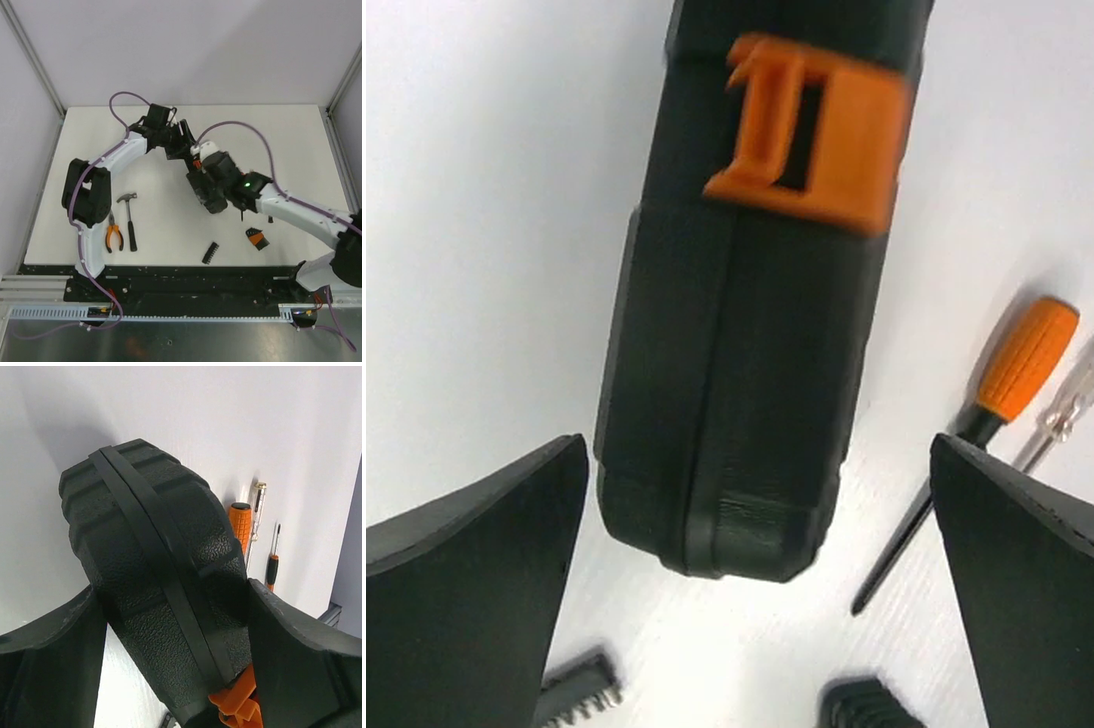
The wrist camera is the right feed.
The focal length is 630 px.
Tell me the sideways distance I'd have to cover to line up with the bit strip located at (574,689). 3.2 inches left
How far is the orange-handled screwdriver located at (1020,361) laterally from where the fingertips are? 5.2 inches right
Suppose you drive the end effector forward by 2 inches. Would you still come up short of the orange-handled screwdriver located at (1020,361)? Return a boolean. true
